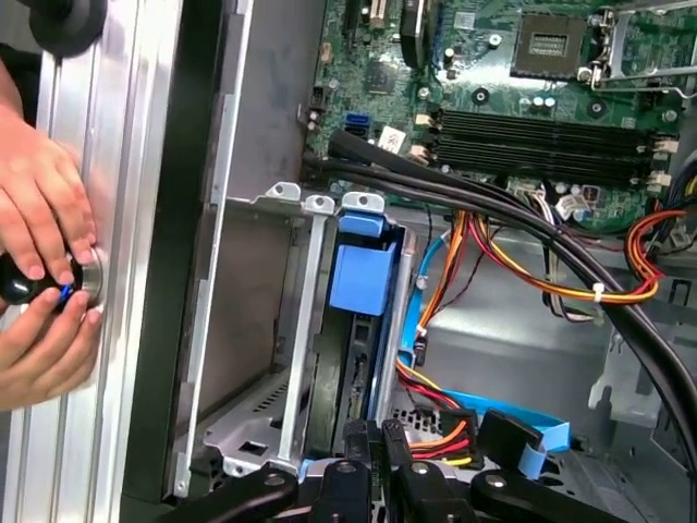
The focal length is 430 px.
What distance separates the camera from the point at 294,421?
0.187 meters

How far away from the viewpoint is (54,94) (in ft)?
1.268

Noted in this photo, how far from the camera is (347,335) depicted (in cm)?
18.1

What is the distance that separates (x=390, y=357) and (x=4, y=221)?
0.316 m

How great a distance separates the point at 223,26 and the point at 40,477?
1.461ft

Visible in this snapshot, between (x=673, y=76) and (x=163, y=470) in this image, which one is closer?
(x=163, y=470)

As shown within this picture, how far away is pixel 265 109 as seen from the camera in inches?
9.96

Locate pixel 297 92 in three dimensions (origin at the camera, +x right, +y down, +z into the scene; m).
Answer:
(-0.035, -0.120, 0.295)

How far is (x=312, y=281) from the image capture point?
0.596 feet

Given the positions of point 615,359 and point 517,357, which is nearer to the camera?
point 615,359

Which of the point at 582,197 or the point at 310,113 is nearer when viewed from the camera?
the point at 582,197

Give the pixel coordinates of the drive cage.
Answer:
[296, 328]

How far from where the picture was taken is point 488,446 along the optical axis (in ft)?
0.552

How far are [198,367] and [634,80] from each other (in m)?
0.308

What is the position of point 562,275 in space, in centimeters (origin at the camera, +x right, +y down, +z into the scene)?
(12.2, 0.5, 24.4)

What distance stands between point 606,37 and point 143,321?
31.7 cm

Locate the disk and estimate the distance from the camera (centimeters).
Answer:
(354,328), 18.0 centimeters

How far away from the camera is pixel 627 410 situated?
24.6 centimetres

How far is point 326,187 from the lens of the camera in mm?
316
